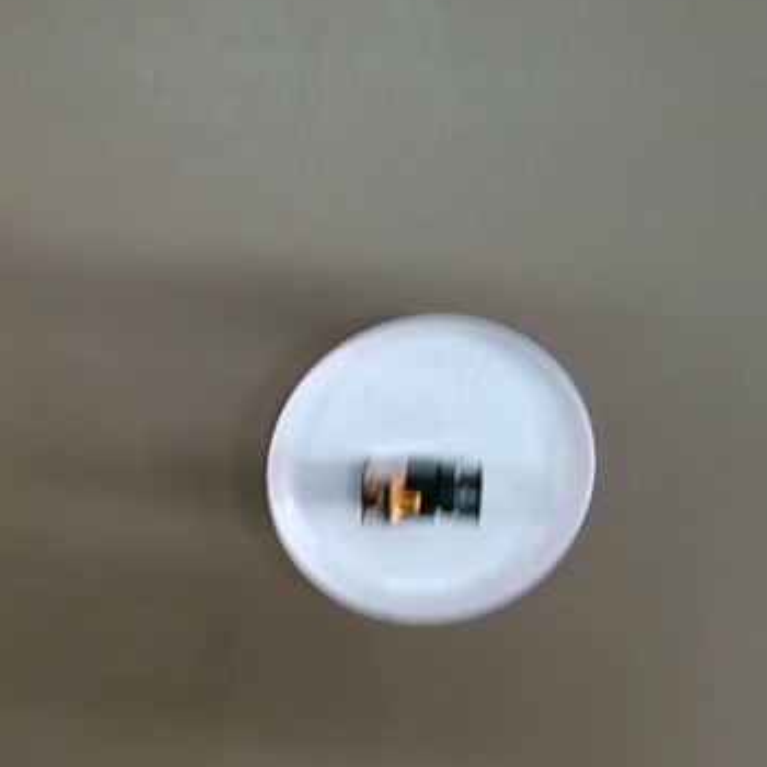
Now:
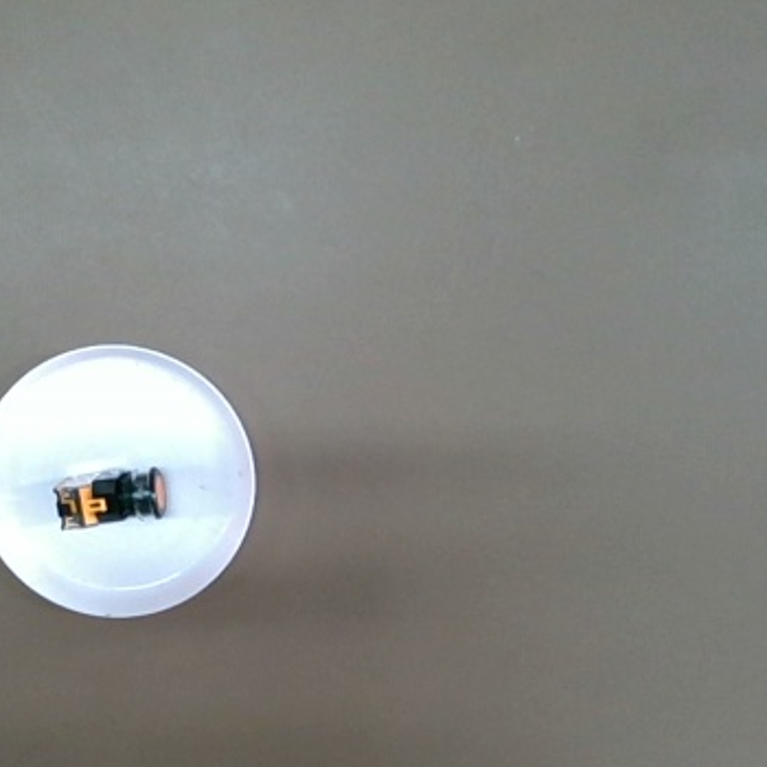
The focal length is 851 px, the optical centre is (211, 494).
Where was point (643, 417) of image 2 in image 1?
out of view
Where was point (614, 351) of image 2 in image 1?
out of view
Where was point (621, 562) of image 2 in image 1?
out of view
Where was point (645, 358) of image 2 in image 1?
out of view
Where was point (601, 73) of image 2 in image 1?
out of view
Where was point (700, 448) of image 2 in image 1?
out of view
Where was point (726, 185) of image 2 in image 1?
out of view
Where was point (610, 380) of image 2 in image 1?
out of view
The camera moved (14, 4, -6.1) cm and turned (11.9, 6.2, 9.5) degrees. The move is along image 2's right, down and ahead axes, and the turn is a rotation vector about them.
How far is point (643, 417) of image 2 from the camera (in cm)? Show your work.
Match in image 1: out of view, so can't triangulate
Estimated depth ~ 54.2 cm
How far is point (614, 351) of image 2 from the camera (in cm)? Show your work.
Match in image 1: out of view, so can't triangulate
Estimated depth ~ 53.3 cm
